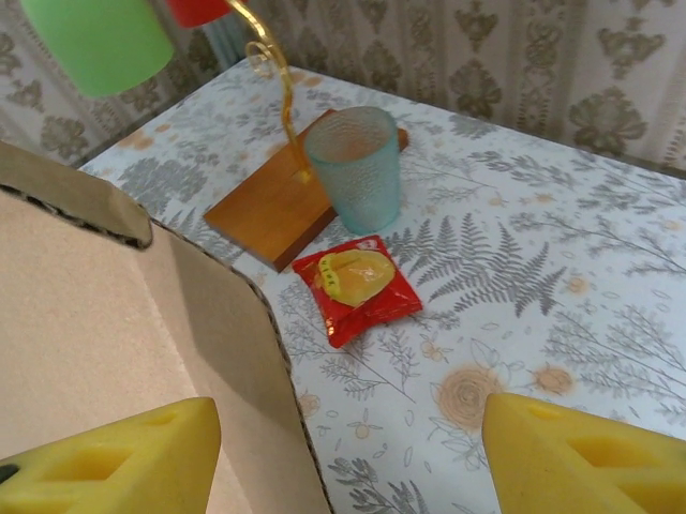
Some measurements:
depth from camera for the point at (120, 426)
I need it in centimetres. Around 7.3 cm
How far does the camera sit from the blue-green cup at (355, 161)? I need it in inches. Around 12.3 in
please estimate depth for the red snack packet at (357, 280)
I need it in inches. Around 13.2 in
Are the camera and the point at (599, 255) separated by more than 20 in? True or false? False
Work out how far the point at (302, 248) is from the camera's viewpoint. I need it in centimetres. Around 40.4 cm
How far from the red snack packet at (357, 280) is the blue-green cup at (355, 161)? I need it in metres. Around 0.093 m
